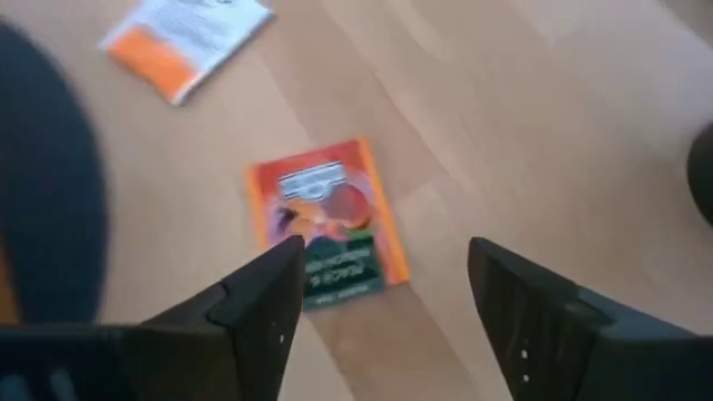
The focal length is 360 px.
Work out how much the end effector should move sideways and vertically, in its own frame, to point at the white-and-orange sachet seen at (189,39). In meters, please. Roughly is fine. 0.11 m to the left; 0.07 m up
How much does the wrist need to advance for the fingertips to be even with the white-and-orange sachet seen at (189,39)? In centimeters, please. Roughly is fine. 14 cm
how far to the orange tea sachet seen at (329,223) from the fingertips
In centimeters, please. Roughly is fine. 7 cm
